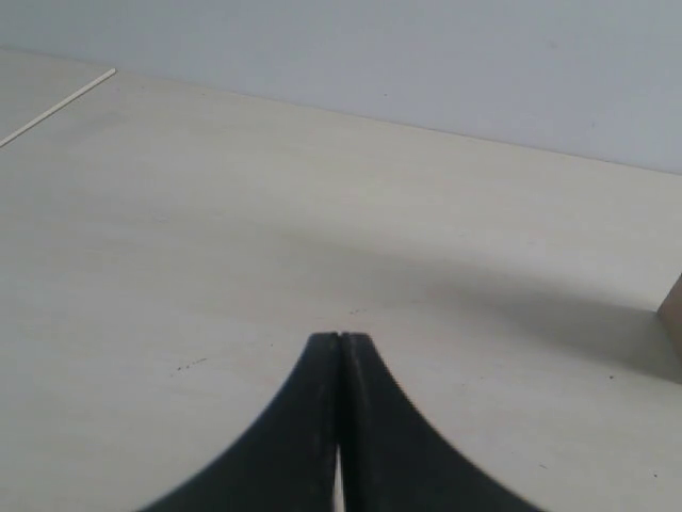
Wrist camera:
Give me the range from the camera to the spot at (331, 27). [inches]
roughly 24.1 in
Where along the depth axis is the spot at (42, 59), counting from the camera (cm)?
roughly 67.9 cm
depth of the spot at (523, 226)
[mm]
roughly 503 mm
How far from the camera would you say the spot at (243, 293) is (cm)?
roughly 38.0 cm
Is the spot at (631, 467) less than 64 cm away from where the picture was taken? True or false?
true
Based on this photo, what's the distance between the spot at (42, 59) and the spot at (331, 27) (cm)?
roughly 37.8 cm
